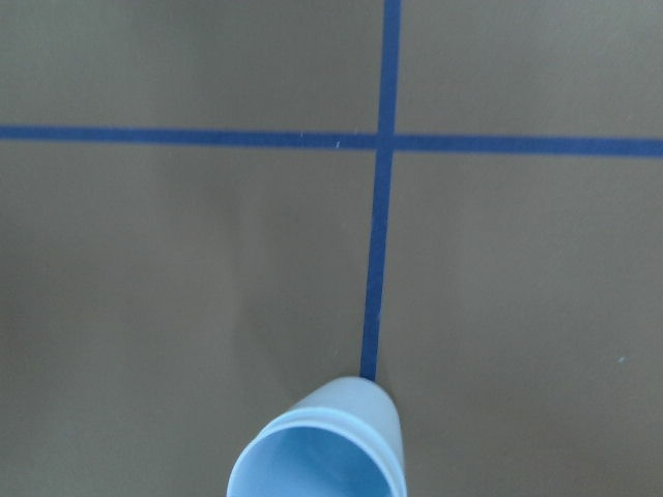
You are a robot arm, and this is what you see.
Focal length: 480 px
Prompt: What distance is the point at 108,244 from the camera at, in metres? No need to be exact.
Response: 0.32 metres from the camera.

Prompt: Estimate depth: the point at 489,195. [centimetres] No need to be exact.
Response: The depth is 27 centimetres.

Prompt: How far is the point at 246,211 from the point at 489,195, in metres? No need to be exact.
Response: 0.15 metres or so.

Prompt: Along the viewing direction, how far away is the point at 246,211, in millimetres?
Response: It's 303 millimetres away.

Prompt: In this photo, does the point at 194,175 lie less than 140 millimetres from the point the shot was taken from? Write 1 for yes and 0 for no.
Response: 0

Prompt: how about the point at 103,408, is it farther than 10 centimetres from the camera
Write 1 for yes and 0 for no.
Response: 1

